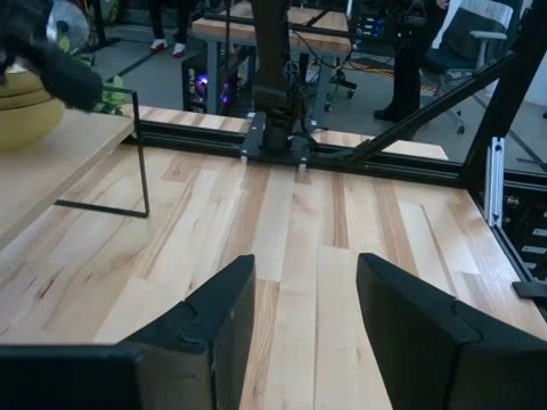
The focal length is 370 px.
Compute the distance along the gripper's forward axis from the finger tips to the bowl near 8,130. approx. 8.9 inches
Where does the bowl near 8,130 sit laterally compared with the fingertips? left 9.6 inches
